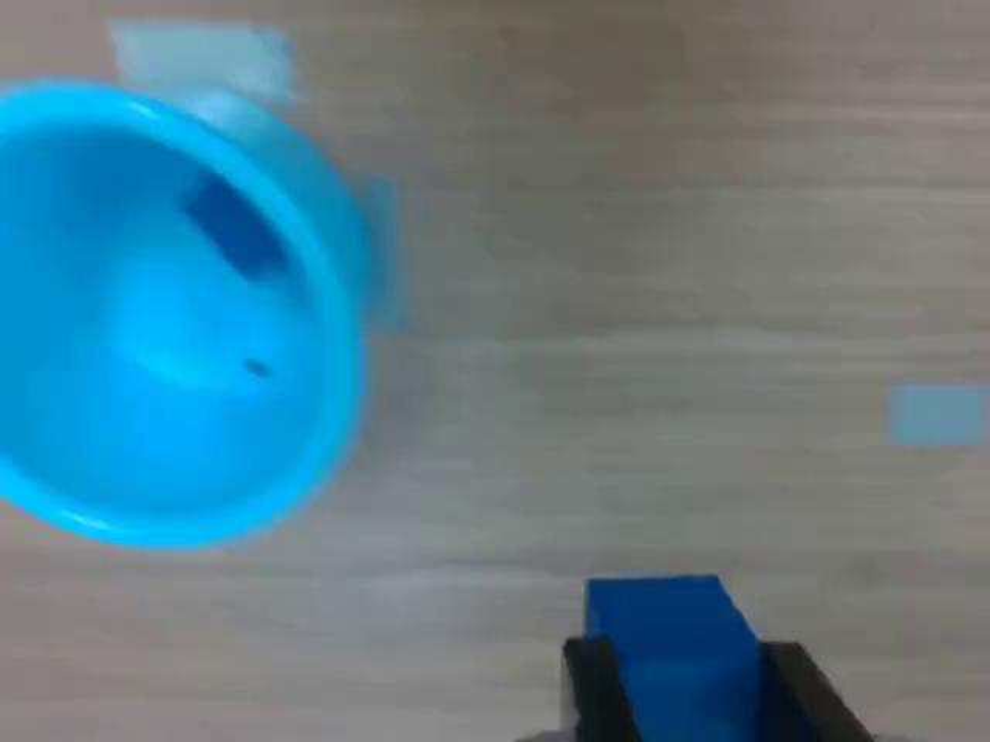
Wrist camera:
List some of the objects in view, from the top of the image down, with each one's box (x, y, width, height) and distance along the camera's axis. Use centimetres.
- light blue tape: [108, 19, 191, 86]; 24.5 cm
- blue plastic bowl: [0, 82, 368, 465]; 26.6 cm
- light blue tape: [888, 383, 102, 64]; 27.8 cm

